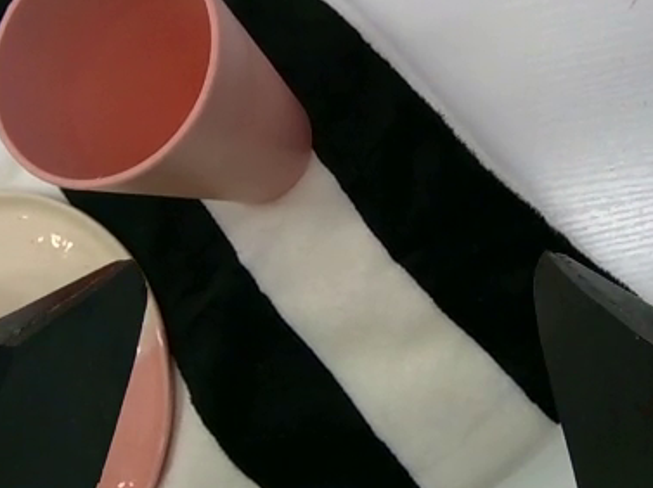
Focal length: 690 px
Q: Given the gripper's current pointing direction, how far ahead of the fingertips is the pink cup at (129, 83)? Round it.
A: ~5 in
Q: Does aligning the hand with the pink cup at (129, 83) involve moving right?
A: no
